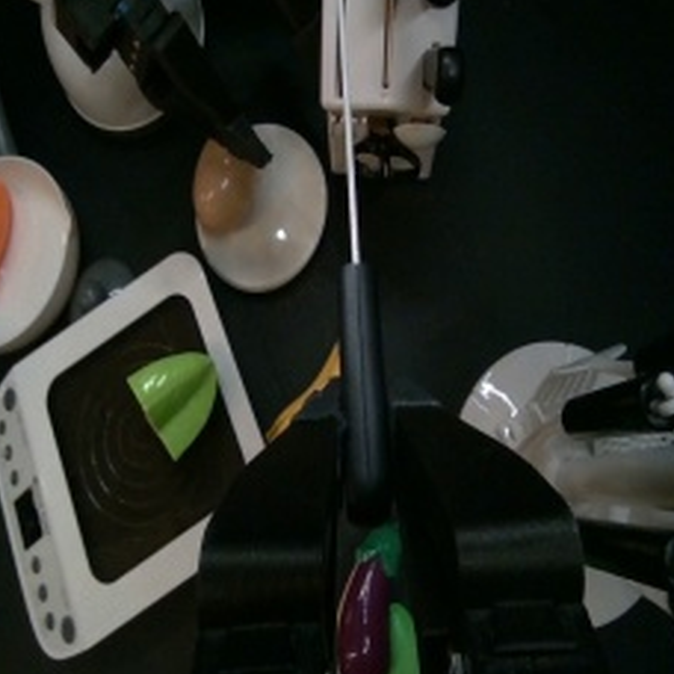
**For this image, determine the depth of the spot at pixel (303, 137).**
About 36.6 centimeters

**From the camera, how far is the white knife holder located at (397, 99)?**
About 25.1 centimeters

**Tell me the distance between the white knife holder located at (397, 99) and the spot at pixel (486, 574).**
About 21.9 centimeters

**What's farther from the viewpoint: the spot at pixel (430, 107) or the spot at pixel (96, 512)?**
The spot at pixel (96, 512)

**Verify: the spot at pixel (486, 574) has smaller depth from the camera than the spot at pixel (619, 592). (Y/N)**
Y

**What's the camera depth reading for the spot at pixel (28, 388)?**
About 31.7 centimeters

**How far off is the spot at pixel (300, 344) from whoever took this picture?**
About 33.6 centimeters

